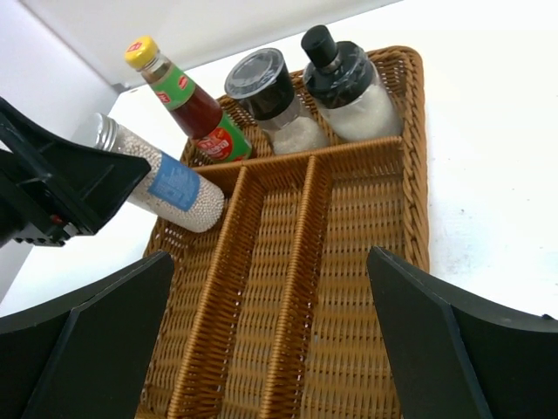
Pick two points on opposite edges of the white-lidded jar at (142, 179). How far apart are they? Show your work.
Real size ~ 5.4 cm
Endpoints: (130, 200), (161, 151)
Apparent size = sqrt((161 - 130)**2 + (200 - 151)**2) = 58 px
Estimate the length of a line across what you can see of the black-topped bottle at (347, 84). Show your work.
Real size ~ 5.8 cm
Endpoints: (316, 101), (377, 70)
Apparent size = sqrt((377 - 316)**2 + (101 - 70)**2) = 68 px
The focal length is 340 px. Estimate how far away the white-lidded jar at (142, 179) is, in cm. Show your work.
Distance from the camera = focal length * real size / apparent size = 340 * 5.4 / 58 = 31.7 cm
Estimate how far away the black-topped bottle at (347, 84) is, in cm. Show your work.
Distance from the camera = focal length * real size / apparent size = 340 * 5.8 / 68 = 29.0 cm
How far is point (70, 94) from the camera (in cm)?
78.1
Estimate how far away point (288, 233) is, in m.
0.371
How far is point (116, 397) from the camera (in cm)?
9.8
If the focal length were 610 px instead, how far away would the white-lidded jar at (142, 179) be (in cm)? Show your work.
Distance from the camera = focal length * real size / apparent size = 610 * 5.4 / 58 = 56.8 cm
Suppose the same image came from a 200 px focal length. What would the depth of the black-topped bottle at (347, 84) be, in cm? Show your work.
Distance from the camera = focal length * real size / apparent size = 200 * 5.8 / 68 = 17.1 cm
